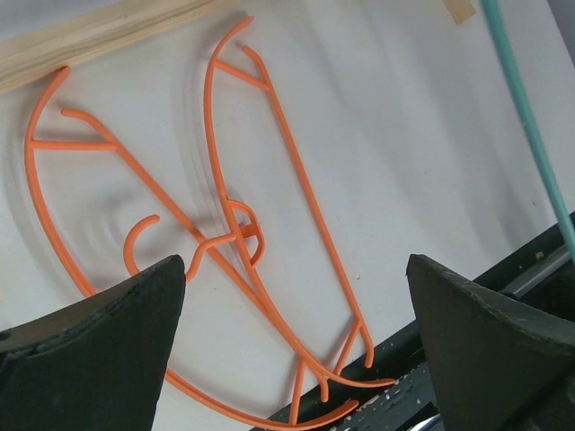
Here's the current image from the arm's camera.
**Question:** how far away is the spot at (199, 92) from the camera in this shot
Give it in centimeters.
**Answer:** Maybe 36.0cm.

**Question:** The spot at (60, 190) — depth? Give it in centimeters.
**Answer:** Somewhere near 30.6cm.

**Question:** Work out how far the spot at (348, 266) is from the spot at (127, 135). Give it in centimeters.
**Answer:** About 23.8cm.

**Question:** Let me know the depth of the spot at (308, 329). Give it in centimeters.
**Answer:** About 36.3cm from the camera.

